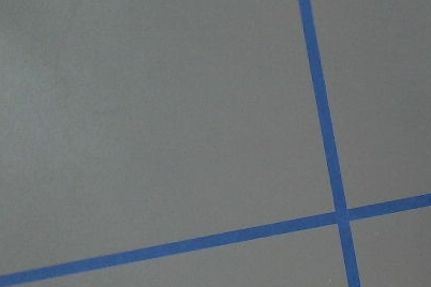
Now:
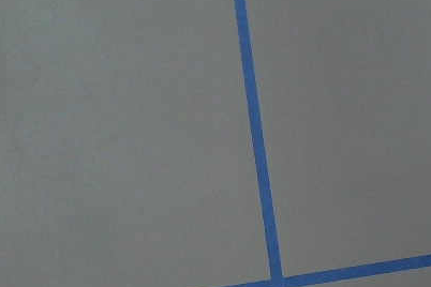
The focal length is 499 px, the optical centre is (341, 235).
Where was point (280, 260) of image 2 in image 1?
[344, 192]
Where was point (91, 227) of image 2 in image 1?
[147, 164]
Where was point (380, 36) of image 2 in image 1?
out of view
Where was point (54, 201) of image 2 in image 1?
[106, 139]
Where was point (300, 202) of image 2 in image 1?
[362, 131]
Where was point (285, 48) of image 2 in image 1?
out of view
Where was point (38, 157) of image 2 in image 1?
[86, 94]
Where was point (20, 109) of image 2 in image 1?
[63, 43]
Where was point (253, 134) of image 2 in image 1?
[309, 60]
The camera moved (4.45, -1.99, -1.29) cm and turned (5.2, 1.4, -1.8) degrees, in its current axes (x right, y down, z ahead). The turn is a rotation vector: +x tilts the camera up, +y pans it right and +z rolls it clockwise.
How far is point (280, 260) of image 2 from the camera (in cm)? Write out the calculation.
In image 1: (344, 192)
Lens distortion: small
Corrected for the turn = (344, 192) rotated by (-5.2, -1.4, 1.8) degrees = (332, 237)
Disparity in x = 332 − 280 = 52 px
Pixels from centre = 332 − 341 = -9 px
Depth = (focal length × move right − pixels from centre × move ahead) ÷ disparity = (499 × 4.45 − (-9) × (-1.29)) ÷ 52 = (2220.55 − 11.61) ÷ 52 = 2208.94 ÷ 52 = 42.5 cm
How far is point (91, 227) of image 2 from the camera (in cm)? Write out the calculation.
In image 1: (147, 164)
Lens distortion: small
Corrected for the turn = (147, 164) rotated by (-5.2, -1.4, 1.8) degrees = (136, 203)
Disparity in x = 136 − 91 = 45 px
Pixels from centre = 136 − 341 = -205 px
Depth = (focal length × move right − pixels from centre × move ahead) ÷ disparity = (499 × 4.45 − (-205) × (-1.29)) ÷ 45 = (2220.55 − 264.45) ÷ 45 = 1956.1 ÷ 45 = 43.5 cm
